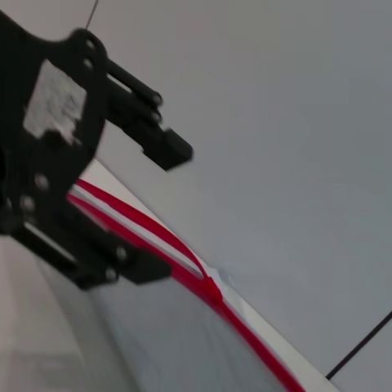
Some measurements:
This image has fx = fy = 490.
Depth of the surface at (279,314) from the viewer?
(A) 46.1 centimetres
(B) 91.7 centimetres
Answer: (A) 46.1 centimetres
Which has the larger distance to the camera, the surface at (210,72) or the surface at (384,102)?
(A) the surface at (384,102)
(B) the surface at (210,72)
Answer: (B) the surface at (210,72)
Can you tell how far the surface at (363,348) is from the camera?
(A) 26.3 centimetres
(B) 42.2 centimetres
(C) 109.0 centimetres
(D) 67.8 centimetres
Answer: (B) 42.2 centimetres
